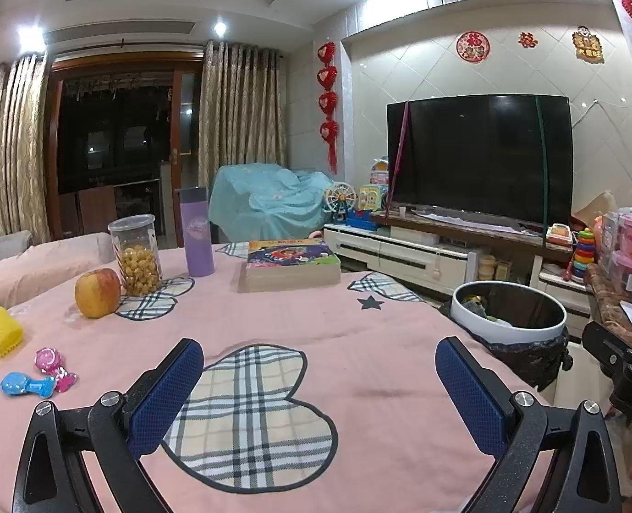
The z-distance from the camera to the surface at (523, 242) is 42 inches.
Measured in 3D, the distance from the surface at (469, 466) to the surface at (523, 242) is 51 inches.
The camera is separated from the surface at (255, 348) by 13 inches.
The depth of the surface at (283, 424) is 8 inches.
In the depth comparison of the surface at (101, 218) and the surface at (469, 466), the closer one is the surface at (469, 466).
